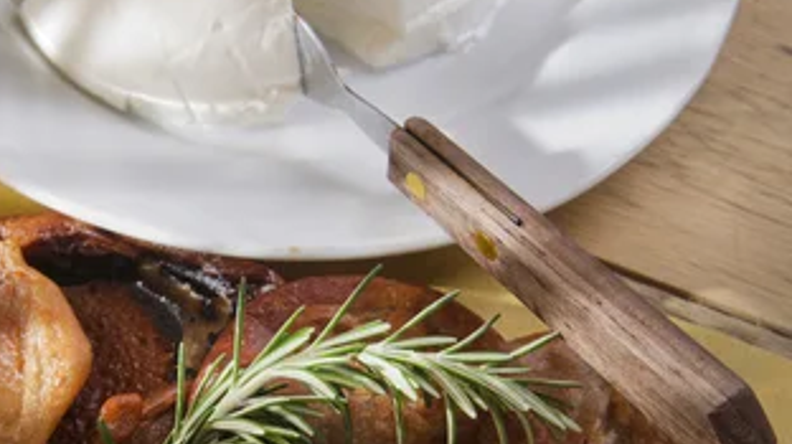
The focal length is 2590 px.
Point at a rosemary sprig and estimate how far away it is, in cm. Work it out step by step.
Location: (341, 371)
Edge pixels: (178, 397), (564, 381)
Apparent size = sqrt((564 - 178)**2 + (397 - 381)**2) = 386 px
Physical size ~ 8.9 cm
Depth = focal length * physical size / apparent size = 2590 * 8.9 / 386 = 59.7 cm
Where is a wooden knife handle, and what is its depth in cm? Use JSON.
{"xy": [585, 303], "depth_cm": 59.4}
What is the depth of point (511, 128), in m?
0.68
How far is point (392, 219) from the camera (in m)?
0.65
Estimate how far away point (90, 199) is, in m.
0.65
